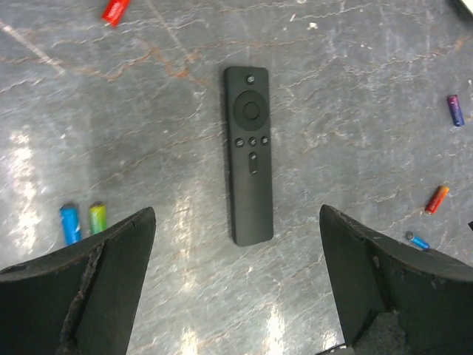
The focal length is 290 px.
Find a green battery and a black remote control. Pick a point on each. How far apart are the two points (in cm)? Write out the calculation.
Green battery: pixel (97, 211), depth: about 20.1 cm
Black remote control: pixel (247, 83), depth: about 23.0 cm
Gap across the image: about 14.4 cm
Depth gap = 23.0 - 20.1 = 2.9 cm
Distance = sqrt(gap across the image^2 + depth gap^2) = sqrt(14.4^2 + 2.9^2) = 14.7 cm
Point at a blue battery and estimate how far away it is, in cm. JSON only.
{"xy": [69, 214], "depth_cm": 19.3}
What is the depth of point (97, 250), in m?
0.092
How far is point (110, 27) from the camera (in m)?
0.196
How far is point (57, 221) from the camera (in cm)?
19.9
